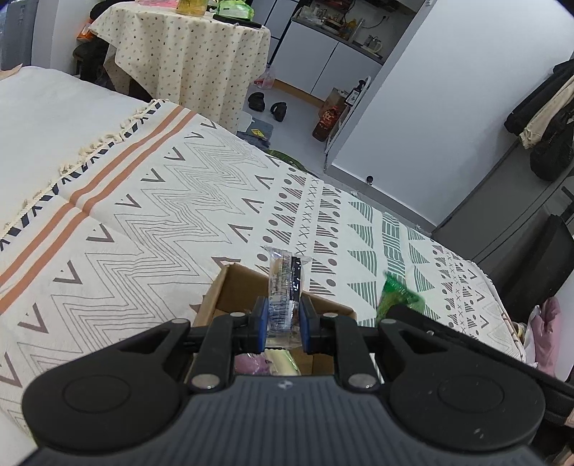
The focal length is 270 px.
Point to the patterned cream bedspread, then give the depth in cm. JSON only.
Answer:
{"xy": [161, 201], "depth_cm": 41.7}

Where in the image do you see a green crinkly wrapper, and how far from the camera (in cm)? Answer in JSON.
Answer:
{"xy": [393, 294], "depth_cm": 17.6}

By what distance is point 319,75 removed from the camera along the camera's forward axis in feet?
7.336

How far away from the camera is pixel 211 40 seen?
0.548 meters

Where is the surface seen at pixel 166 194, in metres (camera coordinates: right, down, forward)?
(-0.206, -0.078, 0.432)

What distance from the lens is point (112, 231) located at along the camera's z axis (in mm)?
338

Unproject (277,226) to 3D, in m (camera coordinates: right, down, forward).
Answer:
(-0.013, -0.022, 0.490)

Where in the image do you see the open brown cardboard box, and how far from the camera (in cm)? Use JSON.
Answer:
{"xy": [237, 287], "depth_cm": 28.8}

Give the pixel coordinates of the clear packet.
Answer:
(285,287)

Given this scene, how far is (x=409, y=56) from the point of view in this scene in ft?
3.385

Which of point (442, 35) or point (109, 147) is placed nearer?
point (109, 147)

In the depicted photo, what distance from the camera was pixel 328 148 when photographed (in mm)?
1772

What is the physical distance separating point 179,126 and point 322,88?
2.234m

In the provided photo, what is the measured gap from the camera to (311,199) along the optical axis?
0.585m

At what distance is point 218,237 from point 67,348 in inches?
11.01

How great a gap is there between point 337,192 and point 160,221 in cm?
41.2

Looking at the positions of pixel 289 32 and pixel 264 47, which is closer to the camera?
pixel 264 47

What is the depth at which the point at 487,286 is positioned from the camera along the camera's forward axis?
67.5cm

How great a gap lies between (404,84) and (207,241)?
53.43 inches

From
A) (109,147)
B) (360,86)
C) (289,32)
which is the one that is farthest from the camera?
(289,32)

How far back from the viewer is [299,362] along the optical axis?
314 mm
